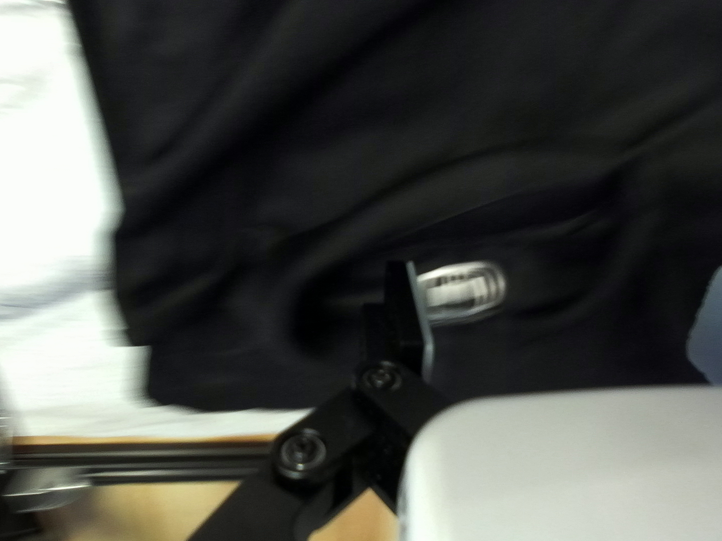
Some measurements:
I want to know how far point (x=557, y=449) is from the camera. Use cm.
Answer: 7.3
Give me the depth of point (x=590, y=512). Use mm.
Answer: 65
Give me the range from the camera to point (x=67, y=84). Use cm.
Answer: 22.9
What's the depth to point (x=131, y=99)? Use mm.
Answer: 230
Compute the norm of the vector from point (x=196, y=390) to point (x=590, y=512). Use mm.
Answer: 297
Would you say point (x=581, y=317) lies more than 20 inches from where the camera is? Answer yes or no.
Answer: No
